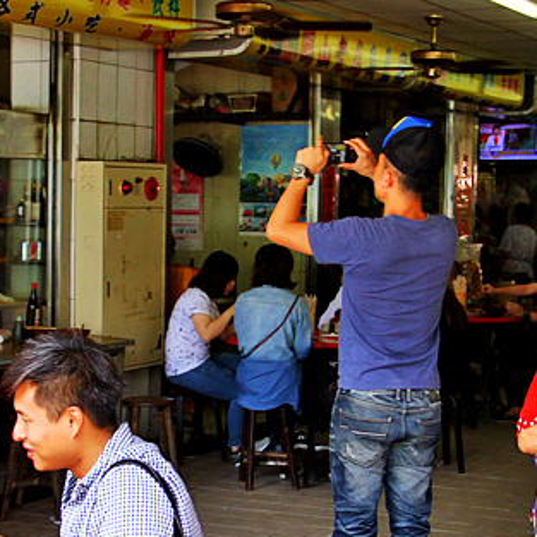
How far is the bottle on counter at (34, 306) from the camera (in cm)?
857.8
